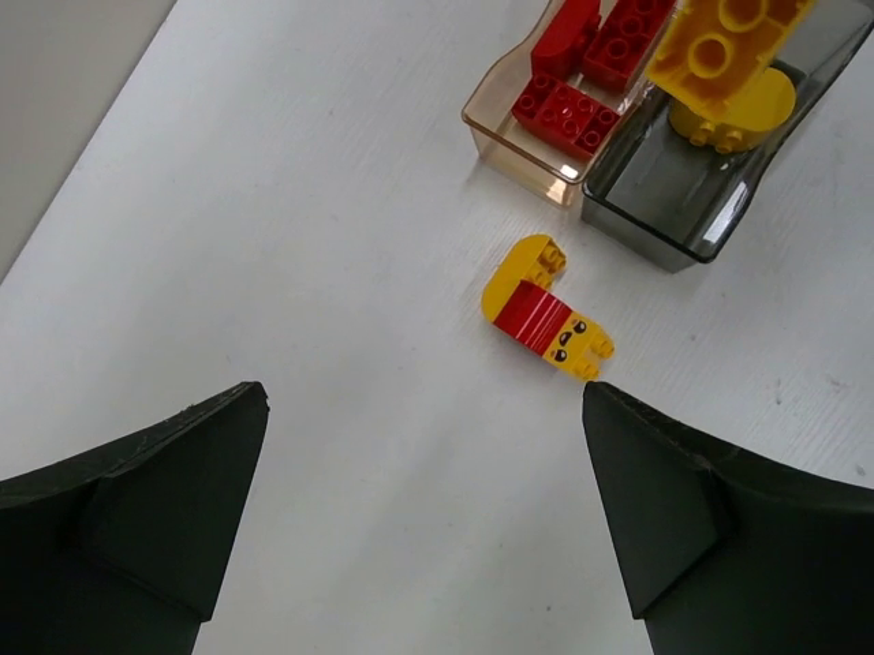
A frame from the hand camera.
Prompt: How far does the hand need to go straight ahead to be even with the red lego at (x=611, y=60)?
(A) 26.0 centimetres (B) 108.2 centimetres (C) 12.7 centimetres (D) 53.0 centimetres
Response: (A) 26.0 centimetres

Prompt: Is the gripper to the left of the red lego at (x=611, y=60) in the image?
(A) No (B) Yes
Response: (B) Yes

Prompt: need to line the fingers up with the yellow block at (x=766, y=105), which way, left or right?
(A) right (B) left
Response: (A) right

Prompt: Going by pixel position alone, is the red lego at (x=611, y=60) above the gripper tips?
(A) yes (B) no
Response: (A) yes

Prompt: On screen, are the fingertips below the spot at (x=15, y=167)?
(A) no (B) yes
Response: (B) yes

